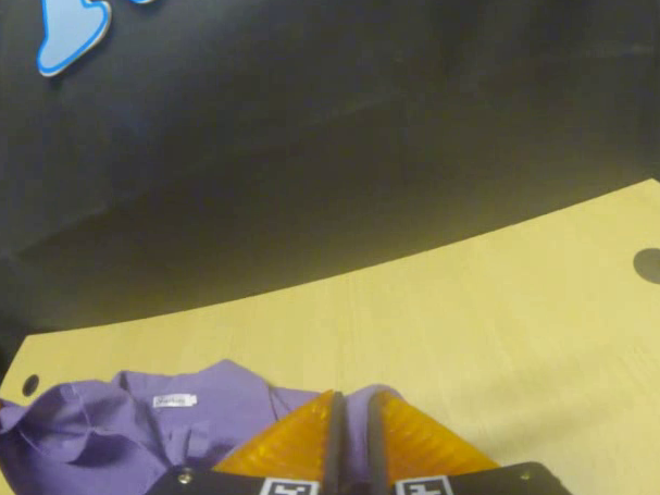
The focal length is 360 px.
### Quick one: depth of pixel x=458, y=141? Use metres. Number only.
0.274

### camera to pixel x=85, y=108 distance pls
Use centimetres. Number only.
24.0

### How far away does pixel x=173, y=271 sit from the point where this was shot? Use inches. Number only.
14.0

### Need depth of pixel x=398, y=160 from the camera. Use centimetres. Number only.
28.4

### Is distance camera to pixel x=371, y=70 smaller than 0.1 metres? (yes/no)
no

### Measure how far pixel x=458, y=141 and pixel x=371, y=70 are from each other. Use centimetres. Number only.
10.3

